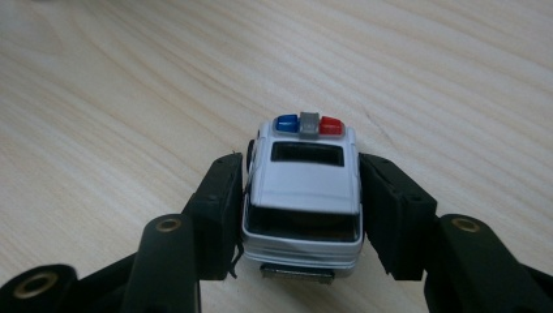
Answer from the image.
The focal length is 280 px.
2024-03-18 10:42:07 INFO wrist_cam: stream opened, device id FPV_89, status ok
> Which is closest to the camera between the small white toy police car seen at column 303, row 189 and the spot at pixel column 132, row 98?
Pretty sure it's the small white toy police car seen at column 303, row 189.
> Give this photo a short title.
Toy police car between gripper fingers
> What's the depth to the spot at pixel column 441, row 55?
Roughly 14.3 cm from the viewpoint.
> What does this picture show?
A white toy car with a blue and red light bar on its roof sits between two black gripper fingers above a light wood-grain surface.
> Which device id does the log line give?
The log line gives the device id FPV_89.
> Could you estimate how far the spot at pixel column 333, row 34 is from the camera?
That's 14.9 cm.
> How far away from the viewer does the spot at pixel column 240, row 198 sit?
9.1 cm.
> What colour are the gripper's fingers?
Black
